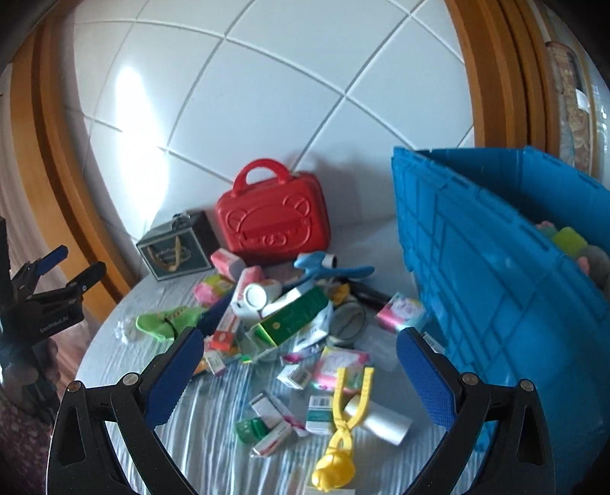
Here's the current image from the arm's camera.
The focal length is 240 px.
What depth does the camera see the spot at (482, 225) at? I need it in cm. 16.3 cm
What depth does the camera see the spot at (428, 335) at? I need it in cm. 35.2 cm
What depth does the camera see the spot at (398, 273) at? I need it in cm. 53.9 cm
What depth does the camera see the spot at (372, 234) at? I need it in cm. 71.3 cm
